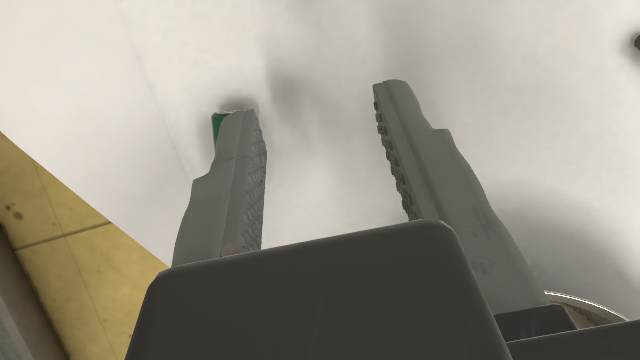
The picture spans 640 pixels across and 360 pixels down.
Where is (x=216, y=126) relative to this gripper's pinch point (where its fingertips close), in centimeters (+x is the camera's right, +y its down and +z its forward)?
(-3.9, -0.1, 3.1)

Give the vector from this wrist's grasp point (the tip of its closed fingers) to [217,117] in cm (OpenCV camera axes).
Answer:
(-3.8, -0.4, 3.0)

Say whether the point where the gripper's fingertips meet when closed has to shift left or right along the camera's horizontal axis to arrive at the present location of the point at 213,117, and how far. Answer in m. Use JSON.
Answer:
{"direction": "left", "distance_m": 0.040}

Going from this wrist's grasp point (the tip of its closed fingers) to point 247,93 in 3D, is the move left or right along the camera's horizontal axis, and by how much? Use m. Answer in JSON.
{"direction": "left", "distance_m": 0.029}

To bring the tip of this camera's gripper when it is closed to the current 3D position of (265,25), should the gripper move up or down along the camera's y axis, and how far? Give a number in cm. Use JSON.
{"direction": "up", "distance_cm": 4.1}

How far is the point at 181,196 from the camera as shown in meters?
0.22

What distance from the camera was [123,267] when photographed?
1.03 metres

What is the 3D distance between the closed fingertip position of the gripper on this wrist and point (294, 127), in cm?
4.6

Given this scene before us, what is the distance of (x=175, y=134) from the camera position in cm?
21.4

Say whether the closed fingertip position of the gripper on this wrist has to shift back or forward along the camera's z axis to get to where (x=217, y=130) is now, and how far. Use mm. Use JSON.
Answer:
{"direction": "forward", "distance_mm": 31}

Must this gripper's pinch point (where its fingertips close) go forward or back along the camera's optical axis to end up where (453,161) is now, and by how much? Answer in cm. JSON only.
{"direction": "back", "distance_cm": 5.2}

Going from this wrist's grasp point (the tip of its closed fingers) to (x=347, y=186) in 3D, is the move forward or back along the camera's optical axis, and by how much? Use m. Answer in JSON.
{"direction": "forward", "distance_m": 0.051}

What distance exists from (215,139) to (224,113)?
11mm

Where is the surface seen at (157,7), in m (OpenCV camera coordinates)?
(-0.064, -0.068, 0.203)

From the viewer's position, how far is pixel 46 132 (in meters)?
0.21

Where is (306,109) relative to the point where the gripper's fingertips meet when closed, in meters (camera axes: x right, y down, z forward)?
(-0.005, -0.009, 0.044)

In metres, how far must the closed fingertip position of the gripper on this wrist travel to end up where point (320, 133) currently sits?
0.05

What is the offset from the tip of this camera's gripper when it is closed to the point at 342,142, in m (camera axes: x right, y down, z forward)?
(0.010, 0.004, 0.047)
